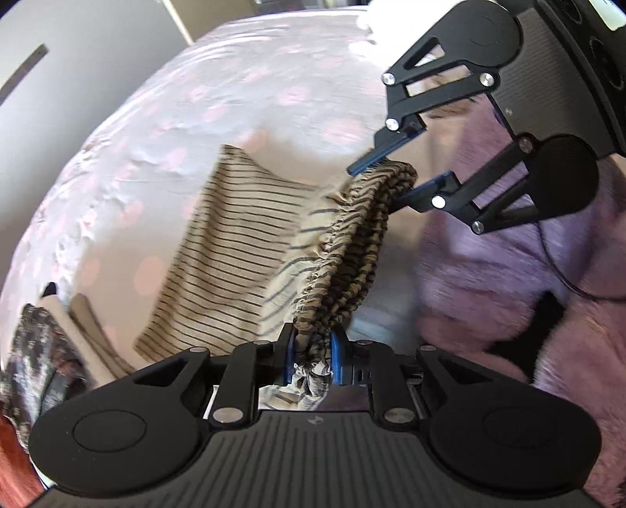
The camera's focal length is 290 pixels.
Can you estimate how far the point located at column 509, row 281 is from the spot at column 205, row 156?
~54 cm

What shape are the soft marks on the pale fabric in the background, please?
Round spots

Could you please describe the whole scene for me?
Two black grippers, one at the bottom and one at the upper right, are holding a beige cloth item with dark stripes and a gathered edge. Behind it is a pale, shiny surface covered in fabric with soft pink spots. Fluffy purple and pink material lies on the right, and a few other fabrics, including a reddish one, are at the lower left.

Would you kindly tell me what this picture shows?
It shows two black robotic-style grippers handling a striped beige piece of cloth in front of a pale, spotted fabric surface, with fluffy purple material to the right.

